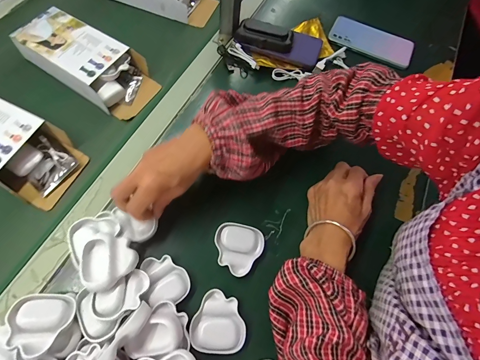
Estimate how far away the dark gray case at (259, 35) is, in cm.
53.7
